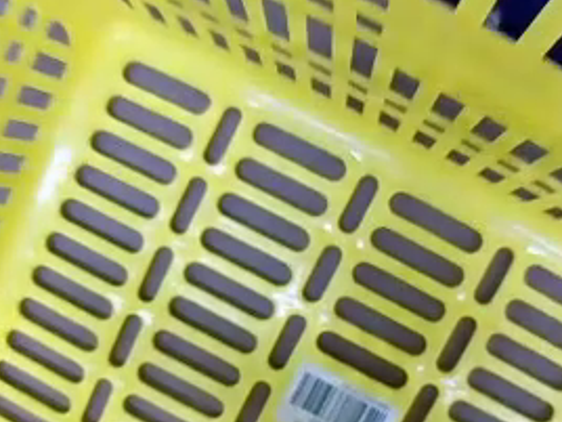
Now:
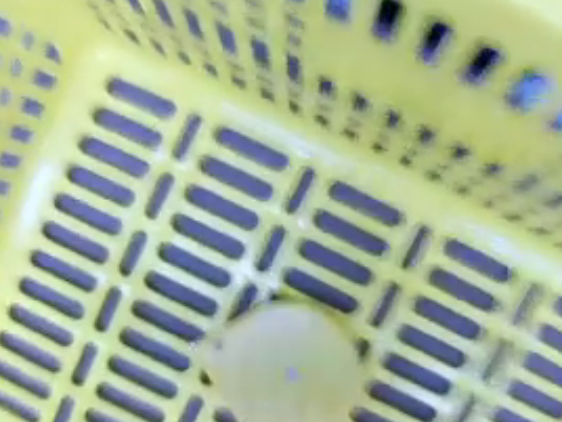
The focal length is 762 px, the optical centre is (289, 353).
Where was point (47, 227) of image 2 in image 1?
[52, 240]
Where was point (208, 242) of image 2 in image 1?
[245, 263]
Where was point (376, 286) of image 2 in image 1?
[445, 321]
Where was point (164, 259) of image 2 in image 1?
[193, 282]
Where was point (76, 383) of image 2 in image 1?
out of view
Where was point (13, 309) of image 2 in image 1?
[13, 336]
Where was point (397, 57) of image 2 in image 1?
[515, 50]
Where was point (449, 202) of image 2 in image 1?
[536, 224]
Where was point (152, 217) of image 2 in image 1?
[178, 231]
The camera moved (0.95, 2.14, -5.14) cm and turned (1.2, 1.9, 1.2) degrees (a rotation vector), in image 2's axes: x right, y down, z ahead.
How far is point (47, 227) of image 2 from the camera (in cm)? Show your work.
Same point in image 1: (52, 240)
Lens distortion: too large to triangulate
Depth: about 32.7 cm
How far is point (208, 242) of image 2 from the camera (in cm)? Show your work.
Same point in image 1: (245, 263)
Lens distortion: small
Corrected for the turn = (245, 263) rotated by (-1.2, -1.9, -1.2) degrees = (218, 280)
Disparity in y = 280 - 242 = 38 px
Pixels from centre = 280 - 353 = -73 px
Depth = (focal length * move down - pixels from centre * move ahead) / disparity = (762 * 2.14 - (-73) * (-5.14)) / 38 = (1630.68 - 375.22) / 38 = 1255.46 / 38 = 33.0 cm
